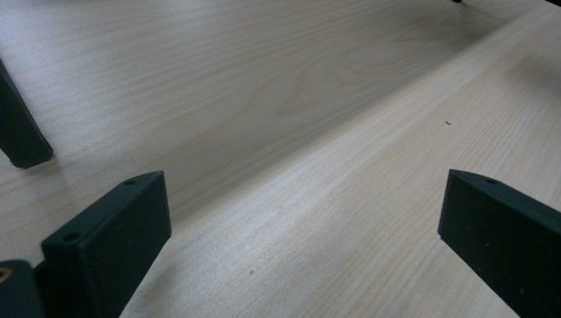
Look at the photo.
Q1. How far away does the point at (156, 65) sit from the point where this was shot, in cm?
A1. about 20.6 centimetres

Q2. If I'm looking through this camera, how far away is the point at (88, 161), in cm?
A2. about 14.8 centimetres

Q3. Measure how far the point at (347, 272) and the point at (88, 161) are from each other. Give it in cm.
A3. about 14.1 centimetres

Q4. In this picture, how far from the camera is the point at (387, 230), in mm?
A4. about 154 millimetres

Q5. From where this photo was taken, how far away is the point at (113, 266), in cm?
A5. about 6.5 centimetres

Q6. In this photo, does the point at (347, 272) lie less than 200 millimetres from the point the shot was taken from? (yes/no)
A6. yes

